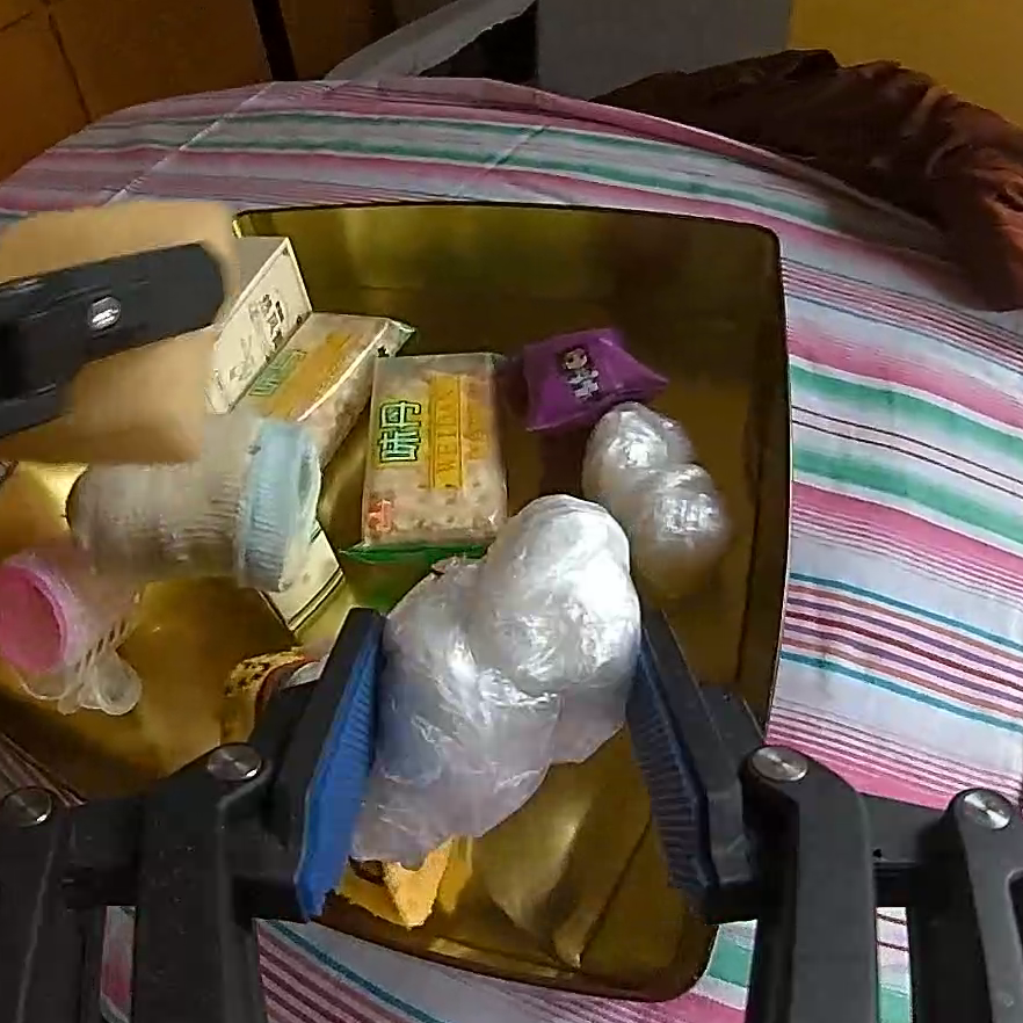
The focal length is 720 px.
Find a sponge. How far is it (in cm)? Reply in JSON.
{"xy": [103, 416], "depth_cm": 13.0}
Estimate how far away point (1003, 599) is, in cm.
20.8
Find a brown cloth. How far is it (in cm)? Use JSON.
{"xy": [1020, 196], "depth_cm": 29.5}
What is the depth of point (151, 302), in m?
0.126
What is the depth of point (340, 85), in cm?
62.0
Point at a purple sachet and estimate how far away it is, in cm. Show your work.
Pixel: (579, 382)
Edges: (524, 396), (638, 359)
Size in pixels = sqrt((638 - 524)^2 + (396 - 359)^2) = 120 px
True size ≈ 4.5 cm
Depth = focal length * true size / size in pixels = 720 * 4.5 / 120 = 27.0 cm
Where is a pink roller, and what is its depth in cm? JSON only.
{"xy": [40, 614], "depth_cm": 17.5}
